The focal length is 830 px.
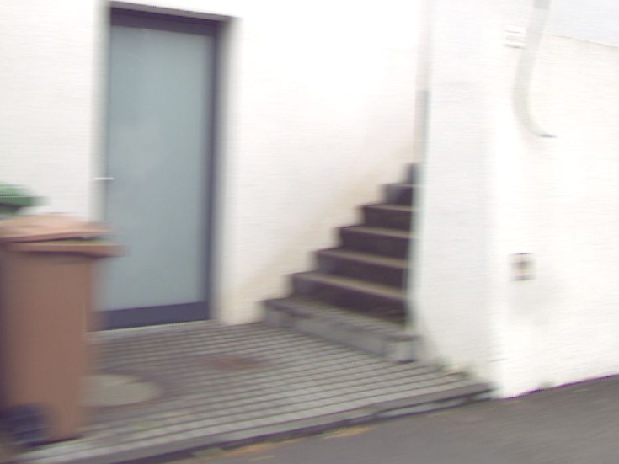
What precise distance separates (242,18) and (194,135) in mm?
904

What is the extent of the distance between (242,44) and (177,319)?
2.06 m

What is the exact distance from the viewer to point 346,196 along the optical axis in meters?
7.12

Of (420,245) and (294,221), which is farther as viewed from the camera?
(294,221)

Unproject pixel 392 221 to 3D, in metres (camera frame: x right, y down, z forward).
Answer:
(0.61, -0.09, 6.86)

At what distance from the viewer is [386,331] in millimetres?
5648

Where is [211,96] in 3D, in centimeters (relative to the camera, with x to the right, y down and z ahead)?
(-74, -98, 623)

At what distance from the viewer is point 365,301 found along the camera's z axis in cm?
600

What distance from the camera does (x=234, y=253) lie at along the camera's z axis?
6.34m

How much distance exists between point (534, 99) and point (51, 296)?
11.2 ft

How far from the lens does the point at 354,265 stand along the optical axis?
6.40 m

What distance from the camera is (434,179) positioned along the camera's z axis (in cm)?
543

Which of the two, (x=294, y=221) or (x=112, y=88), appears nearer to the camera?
(x=112, y=88)

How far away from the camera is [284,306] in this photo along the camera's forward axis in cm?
636

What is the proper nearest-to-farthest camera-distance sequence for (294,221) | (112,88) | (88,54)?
(88,54)
(112,88)
(294,221)

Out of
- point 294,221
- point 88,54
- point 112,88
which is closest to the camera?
point 88,54

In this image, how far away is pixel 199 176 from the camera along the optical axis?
20.6 feet

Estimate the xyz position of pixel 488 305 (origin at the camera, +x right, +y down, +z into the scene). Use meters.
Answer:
(1.00, 0.40, 5.25)

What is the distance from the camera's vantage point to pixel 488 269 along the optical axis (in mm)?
5252

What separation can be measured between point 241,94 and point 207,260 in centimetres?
123

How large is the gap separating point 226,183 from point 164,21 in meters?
1.25

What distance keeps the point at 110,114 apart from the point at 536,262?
2.90 m
